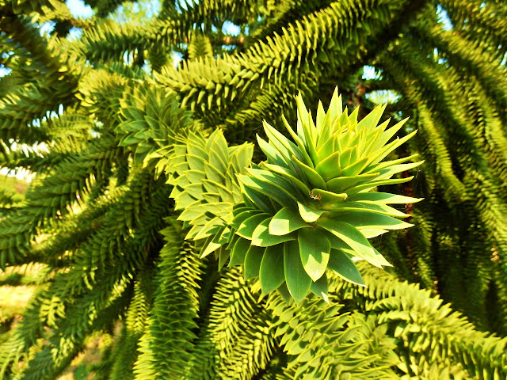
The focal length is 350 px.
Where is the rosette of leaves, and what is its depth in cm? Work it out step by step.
Position in the image: (318, 200)
Opposite edges: (261, 286), (383, 107)
Apparent span = √((383 − 261)² + (286 − 107)²) = 217 px
Actual span ≈ 12.0 cm
Distance = focal length × actual span ÷ apparent span = 350 × 12.0 ÷ 217 = 19.4 cm
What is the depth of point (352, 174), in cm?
18.6
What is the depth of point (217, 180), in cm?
25.3
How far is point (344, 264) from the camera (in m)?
0.195
